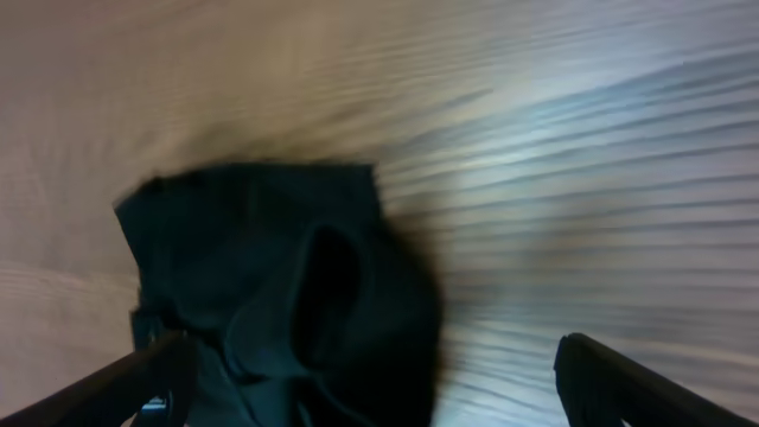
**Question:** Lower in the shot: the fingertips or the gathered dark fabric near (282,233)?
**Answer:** The fingertips

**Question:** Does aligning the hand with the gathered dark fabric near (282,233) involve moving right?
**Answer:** No

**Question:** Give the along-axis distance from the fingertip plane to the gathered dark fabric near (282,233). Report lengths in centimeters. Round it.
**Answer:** 12

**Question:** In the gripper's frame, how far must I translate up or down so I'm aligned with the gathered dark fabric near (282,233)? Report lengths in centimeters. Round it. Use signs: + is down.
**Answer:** 3

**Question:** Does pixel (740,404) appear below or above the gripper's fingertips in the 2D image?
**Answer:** Below

